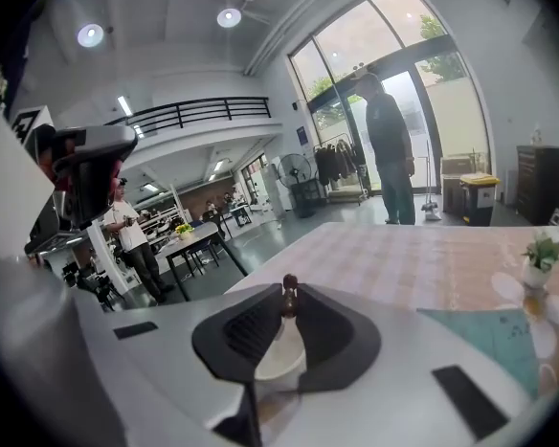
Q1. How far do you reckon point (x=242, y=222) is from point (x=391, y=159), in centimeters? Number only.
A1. 563.5

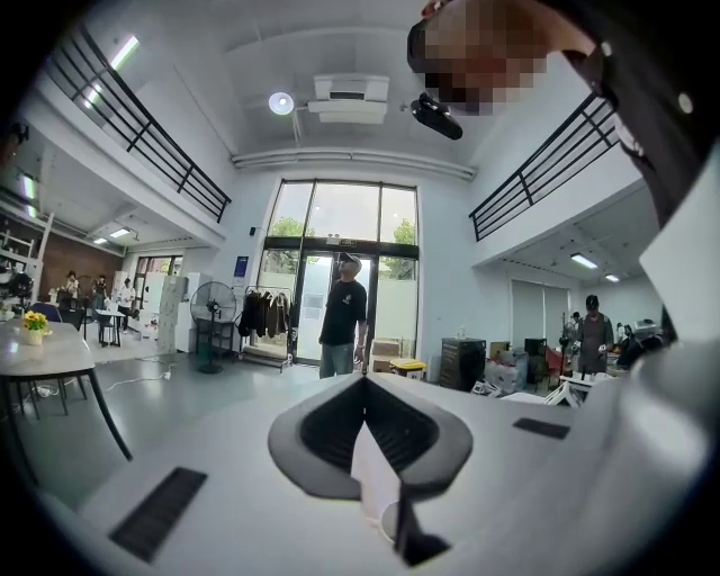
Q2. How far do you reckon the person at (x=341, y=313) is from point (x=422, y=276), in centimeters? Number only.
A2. 233.0

